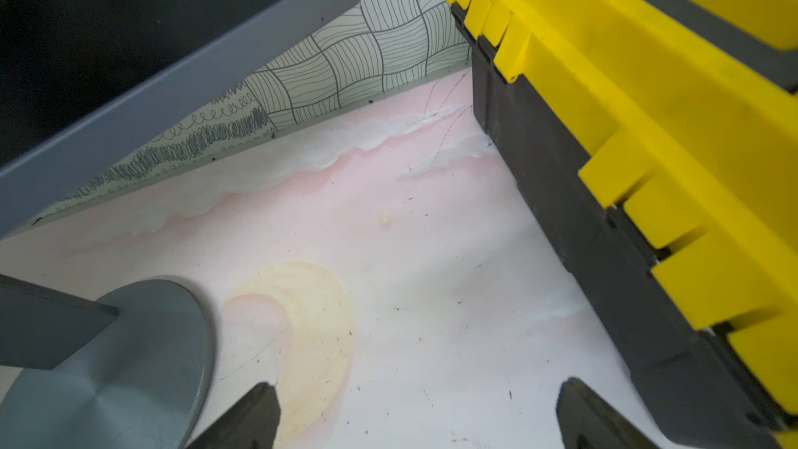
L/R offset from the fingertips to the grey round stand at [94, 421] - left: 266mm
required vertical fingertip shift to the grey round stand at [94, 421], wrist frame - down: 154mm
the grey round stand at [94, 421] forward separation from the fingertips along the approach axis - 90mm
